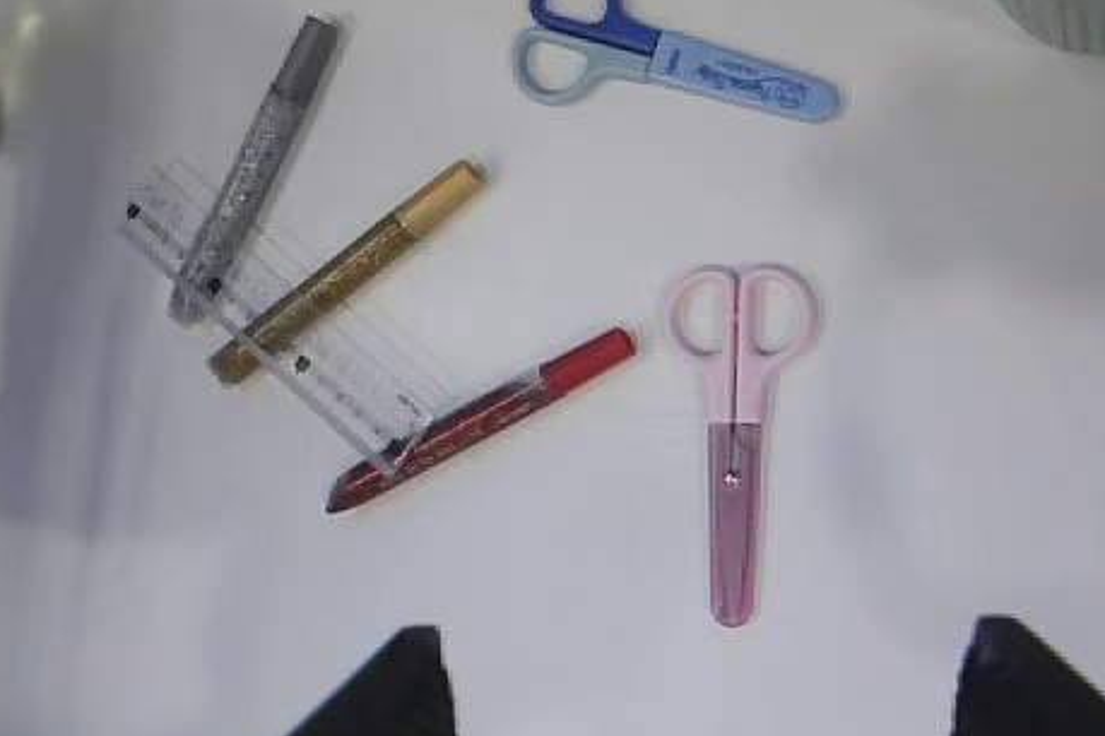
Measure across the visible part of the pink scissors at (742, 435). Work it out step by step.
True span ~ 12.1 cm
Endpoints: (742, 272), (742, 624)
Apparent span = 624 - 272 = 352 px
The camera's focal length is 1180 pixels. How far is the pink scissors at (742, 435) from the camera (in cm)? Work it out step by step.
Depth = focal length * true span / apparent span = 1180 * 12.1 / 352 = 40.6 cm
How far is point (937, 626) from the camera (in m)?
0.385
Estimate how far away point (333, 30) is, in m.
0.461
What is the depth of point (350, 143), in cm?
46.1
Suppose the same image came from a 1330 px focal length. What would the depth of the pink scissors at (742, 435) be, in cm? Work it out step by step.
Depth = focal length * true span / apparent span = 1330 * 12.1 / 352 = 45.7 cm
